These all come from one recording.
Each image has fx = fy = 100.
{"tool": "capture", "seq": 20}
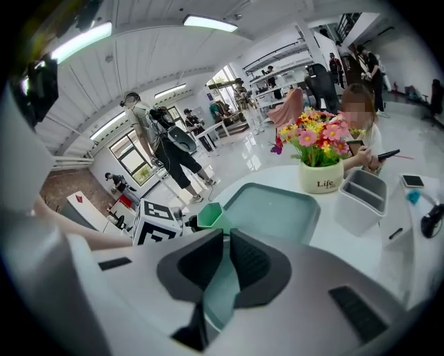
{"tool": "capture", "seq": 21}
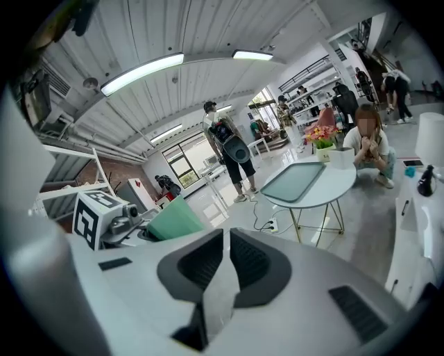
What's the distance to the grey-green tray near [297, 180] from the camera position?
About 1.5 feet from the camera.
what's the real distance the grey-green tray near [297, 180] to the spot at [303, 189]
Straight line: 0.3 feet.
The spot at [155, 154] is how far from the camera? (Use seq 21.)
Approximately 13.5 feet.
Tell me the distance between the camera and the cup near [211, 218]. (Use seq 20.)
Roughly 0.8 feet.
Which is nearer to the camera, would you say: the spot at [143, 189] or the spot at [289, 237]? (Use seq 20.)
The spot at [289, 237] is closer.
